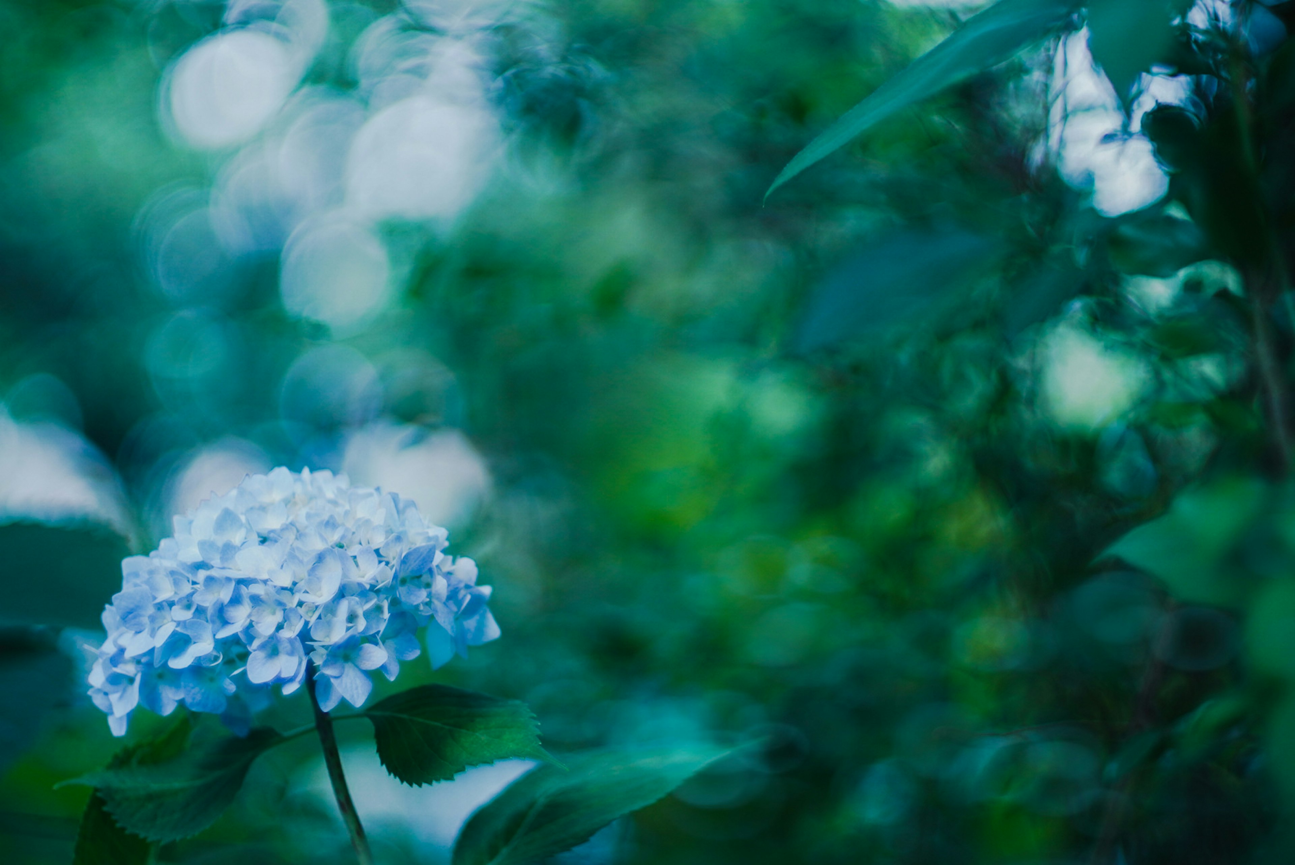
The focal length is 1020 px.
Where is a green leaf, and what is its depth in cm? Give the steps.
Position in the image: (179, 786)
Edge pixels: (109, 812), (283, 737)
Size in the image = √((283 - 109)² + (812 - 737)²) = 189 px
Physical size ≈ 7.5 cm
Depth = focal length × physical size / size in the image = 1020 × 7.5 / 189 = 40.5 cm
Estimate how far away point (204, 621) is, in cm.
37.9
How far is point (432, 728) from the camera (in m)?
0.388
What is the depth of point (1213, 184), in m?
0.411
